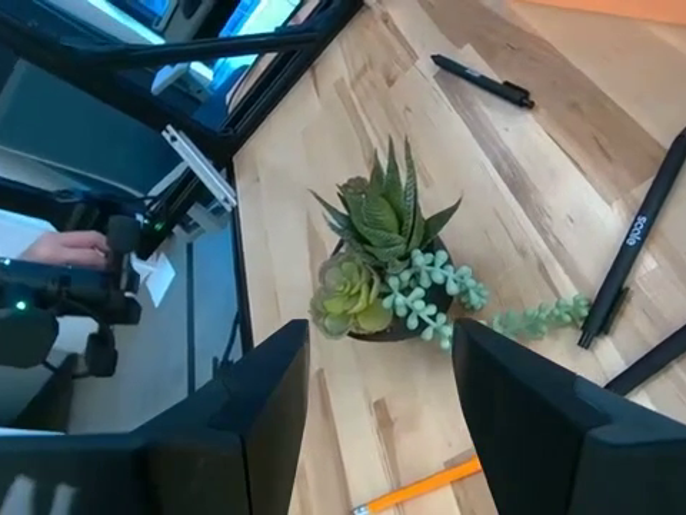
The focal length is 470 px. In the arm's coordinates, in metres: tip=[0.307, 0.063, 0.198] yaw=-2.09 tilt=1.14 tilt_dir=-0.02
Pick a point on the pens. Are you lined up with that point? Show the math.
Pens: at (640, 229)
Spot straight below the gripper: (660, 448)
Gap right in the image ≈ 0.030 m (measured in the arm's xy plane; from this camera angle, the point appears left of the landing spot)
Gap up in the image ≈ 0.113 m
Image right, in the arm's axes = (cos(yaw), sin(yaw)) = (cos(-2.09), sin(-2.09)) = (-0.496, -0.868)
Image up, in the arm's axes = (-sin(yaw), cos(yaw)) = (0.868, -0.496)
Move = gap right × image right + gap up × image up = 0.030 × (-0.496, -0.868) + 0.113 × (0.868, -0.496) = (0.083, -0.082) m
Goal = tip + move = (0.307, 0.063) + (0.083, -0.082) = (0.390, -0.019) m
Distance to move = √(0.083² + (-0.082)²) = 0.117 m
Lined up (within 0.02 m)? 0.117 ≥ 0.02, so no
